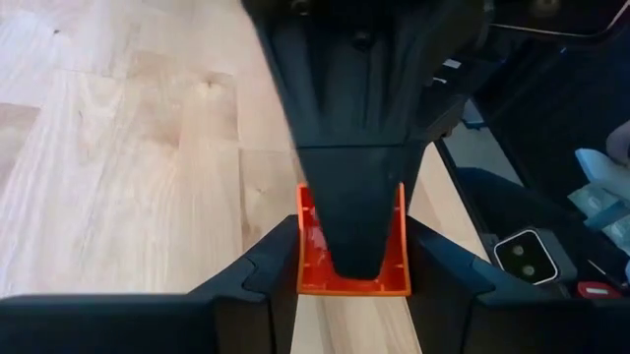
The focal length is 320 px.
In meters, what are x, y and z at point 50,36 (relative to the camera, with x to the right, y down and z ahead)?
(-0.227, -0.122, 0.269)

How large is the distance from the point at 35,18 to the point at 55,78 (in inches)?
3.07

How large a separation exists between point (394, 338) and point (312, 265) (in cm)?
16.6

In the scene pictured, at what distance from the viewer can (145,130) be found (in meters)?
0.248

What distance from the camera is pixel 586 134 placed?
5.494 ft

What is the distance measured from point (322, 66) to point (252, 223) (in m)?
0.169

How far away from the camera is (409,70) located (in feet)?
0.262

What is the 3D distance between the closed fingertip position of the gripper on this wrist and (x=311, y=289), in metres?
0.026

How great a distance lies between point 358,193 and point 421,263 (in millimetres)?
24

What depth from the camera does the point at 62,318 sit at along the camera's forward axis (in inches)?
1.37

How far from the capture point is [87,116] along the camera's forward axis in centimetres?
23.6

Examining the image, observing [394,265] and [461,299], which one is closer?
[461,299]

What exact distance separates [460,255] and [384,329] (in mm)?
171

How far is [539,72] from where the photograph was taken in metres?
1.887

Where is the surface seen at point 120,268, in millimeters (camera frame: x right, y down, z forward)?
(-116, 52, 186)

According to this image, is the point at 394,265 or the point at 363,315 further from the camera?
the point at 363,315

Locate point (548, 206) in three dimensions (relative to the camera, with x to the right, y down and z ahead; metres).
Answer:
(0.573, 0.065, 0.783)

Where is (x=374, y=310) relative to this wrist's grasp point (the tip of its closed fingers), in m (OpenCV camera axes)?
(0.031, 0.074, 0.119)

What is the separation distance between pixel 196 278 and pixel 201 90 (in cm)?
17.7

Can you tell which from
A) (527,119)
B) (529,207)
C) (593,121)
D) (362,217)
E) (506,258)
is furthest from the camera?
(527,119)

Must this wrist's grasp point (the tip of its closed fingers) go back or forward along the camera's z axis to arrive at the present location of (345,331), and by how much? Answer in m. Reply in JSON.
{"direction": "forward", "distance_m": 0.103}

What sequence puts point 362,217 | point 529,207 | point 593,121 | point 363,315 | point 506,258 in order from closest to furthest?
point 362,217 → point 363,315 → point 506,258 → point 529,207 → point 593,121

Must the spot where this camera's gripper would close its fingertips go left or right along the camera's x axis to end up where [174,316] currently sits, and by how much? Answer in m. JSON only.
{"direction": "left", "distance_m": 0.026}

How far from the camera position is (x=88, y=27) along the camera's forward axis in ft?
0.953

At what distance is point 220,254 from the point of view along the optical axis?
0.697 feet

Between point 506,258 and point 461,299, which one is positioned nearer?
point 461,299

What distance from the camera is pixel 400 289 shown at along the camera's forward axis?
0.292 feet
